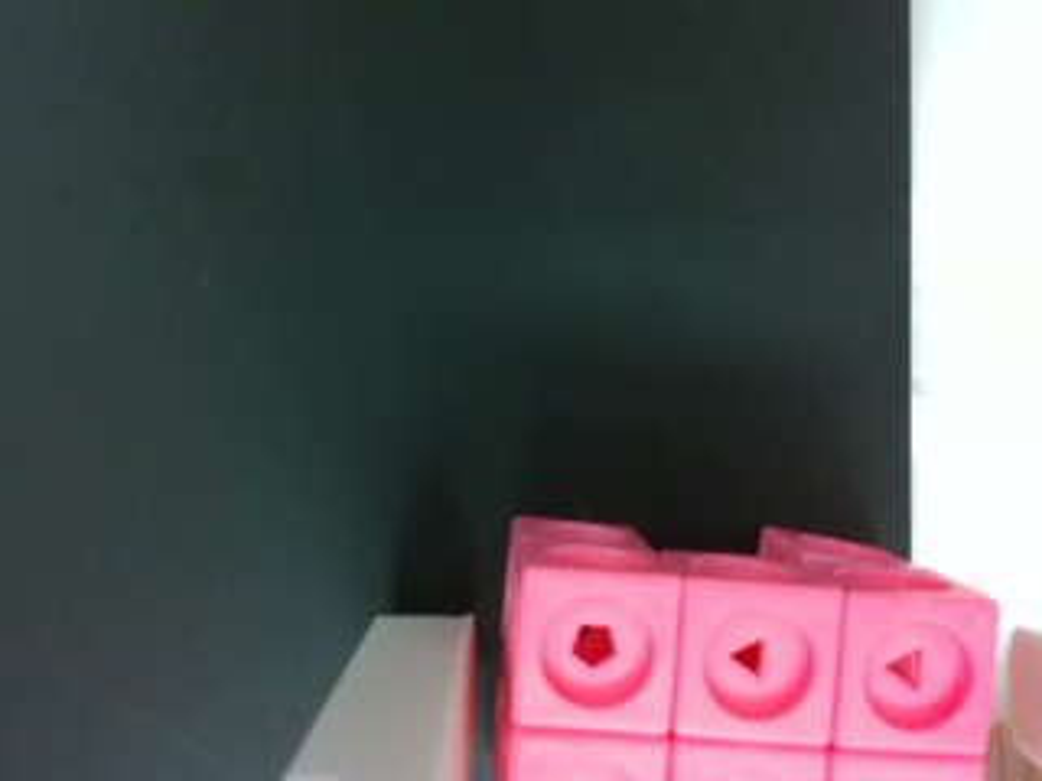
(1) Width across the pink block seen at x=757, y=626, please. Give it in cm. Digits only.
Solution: 1.8
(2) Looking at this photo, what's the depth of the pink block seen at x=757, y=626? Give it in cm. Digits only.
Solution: 12.1
